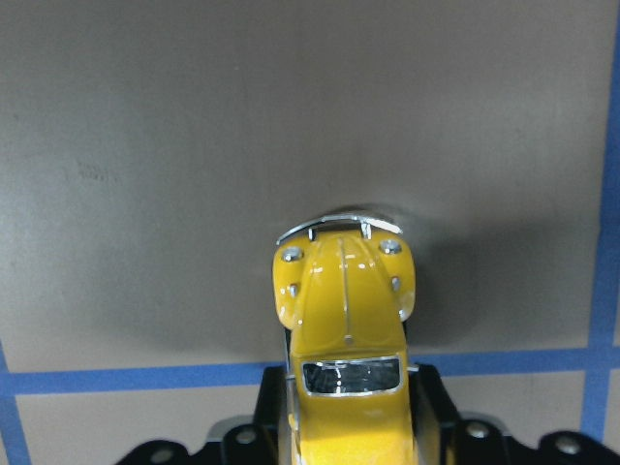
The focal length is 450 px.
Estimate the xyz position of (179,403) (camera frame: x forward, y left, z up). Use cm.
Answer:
(18.5, 5.5, -7.0)

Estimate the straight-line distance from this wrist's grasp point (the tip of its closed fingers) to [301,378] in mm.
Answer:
37

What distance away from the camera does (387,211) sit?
0.542 ft

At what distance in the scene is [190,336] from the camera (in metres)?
0.18

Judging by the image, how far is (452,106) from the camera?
6.15 inches

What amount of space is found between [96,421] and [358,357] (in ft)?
0.41

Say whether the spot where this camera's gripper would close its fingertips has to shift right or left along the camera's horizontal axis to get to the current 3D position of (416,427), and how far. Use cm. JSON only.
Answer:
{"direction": "right", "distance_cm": 1.8}

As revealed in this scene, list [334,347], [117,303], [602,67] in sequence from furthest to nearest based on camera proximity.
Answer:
[117,303], [602,67], [334,347]

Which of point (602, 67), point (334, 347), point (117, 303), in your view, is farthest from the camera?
point (117, 303)

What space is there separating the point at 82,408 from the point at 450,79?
19.2 cm

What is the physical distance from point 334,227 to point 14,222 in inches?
4.70

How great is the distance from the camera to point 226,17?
0.15m

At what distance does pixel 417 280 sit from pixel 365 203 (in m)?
0.04

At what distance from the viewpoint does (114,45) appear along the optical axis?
0.500 feet

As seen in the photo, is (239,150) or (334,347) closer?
(334,347)

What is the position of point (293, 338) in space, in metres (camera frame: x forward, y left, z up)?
(0.137, 0.006, -0.032)

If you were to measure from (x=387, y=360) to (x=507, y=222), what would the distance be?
0.07 metres

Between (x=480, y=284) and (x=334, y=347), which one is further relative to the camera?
(x=480, y=284)

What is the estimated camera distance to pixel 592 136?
15.8 centimetres

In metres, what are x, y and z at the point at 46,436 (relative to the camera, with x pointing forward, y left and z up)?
(0.189, 0.112, -0.085)

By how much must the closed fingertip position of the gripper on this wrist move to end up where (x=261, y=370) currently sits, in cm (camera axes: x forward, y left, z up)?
(2.1, 3.3, 0.3)

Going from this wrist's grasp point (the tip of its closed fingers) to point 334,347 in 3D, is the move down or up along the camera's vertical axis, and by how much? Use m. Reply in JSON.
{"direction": "up", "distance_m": 0.024}

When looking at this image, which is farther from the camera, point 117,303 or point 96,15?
point 117,303

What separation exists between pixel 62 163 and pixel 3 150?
0.02 metres

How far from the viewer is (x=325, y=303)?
0.14m

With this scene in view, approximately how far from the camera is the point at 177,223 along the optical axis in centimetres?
16.7

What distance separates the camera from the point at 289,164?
16.1 cm
